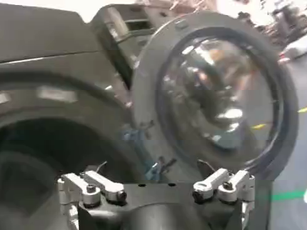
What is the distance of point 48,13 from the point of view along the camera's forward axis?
1.574 feet

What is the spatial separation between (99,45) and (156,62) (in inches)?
6.74

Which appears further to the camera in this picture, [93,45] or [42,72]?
[93,45]

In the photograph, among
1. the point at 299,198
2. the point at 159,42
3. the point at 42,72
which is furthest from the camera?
the point at 299,198

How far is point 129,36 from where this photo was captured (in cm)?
66.8

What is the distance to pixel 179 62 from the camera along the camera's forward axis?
600mm

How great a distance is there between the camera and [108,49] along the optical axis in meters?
0.665

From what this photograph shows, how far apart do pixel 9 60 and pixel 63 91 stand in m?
0.112

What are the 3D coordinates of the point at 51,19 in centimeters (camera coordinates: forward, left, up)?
(48.1, 24.3, 22.7)

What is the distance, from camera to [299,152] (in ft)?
3.869

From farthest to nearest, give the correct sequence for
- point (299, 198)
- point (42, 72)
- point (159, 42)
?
point (299, 198) → point (159, 42) → point (42, 72)

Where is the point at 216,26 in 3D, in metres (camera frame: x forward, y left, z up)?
(0.619, -0.184, 0.261)

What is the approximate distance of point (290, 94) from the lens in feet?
2.191

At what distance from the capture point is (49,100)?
416 millimetres

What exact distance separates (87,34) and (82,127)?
0.266 metres

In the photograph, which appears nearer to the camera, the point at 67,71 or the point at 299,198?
the point at 67,71

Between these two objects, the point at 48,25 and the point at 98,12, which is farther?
the point at 98,12

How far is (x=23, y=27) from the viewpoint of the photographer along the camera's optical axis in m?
0.417

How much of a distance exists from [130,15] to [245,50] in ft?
1.320

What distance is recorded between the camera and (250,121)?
66.6 centimetres

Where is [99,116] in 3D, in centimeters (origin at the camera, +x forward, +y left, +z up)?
(49.3, 13.0, -0.2)

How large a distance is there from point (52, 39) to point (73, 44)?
54 millimetres

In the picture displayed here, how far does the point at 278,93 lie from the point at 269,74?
0.066 m
